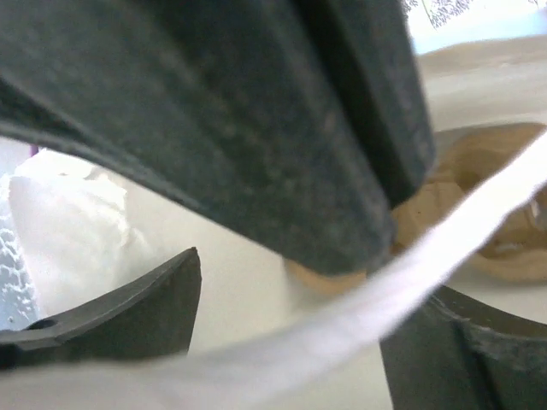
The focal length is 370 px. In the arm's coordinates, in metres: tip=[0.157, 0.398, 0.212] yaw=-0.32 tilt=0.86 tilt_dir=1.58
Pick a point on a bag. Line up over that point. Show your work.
Bag: at (512, 77)
Going straight down, the gripper lands at: (362, 213)
Offset right in the picture ≈ 0.116 m
Offset up in the picture ≈ 0.111 m
Picture right, in the arm's axes = (cos(yaw), sin(yaw)) = (cos(-0.32), sin(-0.32)) = (0.949, -0.315)
Picture up, in the arm's axes = (-sin(yaw), cos(yaw)) = (0.315, 0.949)
Move = offset right × picture right + offset up × picture up = 0.116 × (0.949, -0.315) + 0.111 × (0.315, 0.949) = (0.145, 0.069) m
New position = tip + move = (0.157, 0.398) + (0.145, 0.069) = (0.302, 0.467) m
Length of the move = √(0.145² + 0.069²) = 0.161 m
Lined up before moving (within 0.02 m)? 0.161 ≥ 0.02, so no
